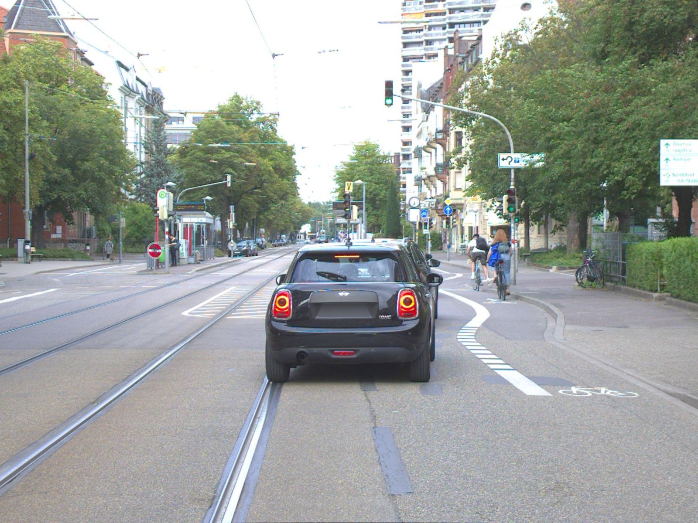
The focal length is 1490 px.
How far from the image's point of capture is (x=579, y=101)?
117ft

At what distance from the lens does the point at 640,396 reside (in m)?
14.8

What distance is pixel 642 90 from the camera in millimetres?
32794

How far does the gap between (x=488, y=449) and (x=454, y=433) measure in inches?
30.3

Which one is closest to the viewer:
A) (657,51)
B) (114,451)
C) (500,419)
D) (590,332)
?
(114,451)

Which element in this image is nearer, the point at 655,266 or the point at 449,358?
the point at 449,358

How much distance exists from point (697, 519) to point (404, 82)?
1586 inches

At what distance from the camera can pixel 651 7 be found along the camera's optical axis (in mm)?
33727

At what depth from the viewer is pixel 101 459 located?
33.5ft

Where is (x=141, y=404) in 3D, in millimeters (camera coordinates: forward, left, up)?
(13501, 1869, -1287)

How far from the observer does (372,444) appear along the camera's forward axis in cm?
1102

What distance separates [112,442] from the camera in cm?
1103

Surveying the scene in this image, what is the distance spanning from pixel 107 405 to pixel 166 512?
544 centimetres

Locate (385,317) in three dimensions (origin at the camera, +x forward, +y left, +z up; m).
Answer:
(14.94, -0.36, -0.56)

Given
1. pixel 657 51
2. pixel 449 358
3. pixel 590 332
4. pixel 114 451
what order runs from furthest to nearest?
pixel 657 51 > pixel 590 332 > pixel 449 358 > pixel 114 451

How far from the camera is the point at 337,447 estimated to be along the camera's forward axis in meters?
10.8

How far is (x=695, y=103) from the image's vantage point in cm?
3153

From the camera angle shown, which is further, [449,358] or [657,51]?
[657,51]

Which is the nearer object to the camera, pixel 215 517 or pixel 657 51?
pixel 215 517

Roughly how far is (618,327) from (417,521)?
56.6 ft

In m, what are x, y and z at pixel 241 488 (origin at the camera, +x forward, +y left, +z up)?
(9.17, 0.66, -1.38)

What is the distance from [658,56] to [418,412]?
23.5 m

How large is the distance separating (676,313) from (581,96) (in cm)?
929
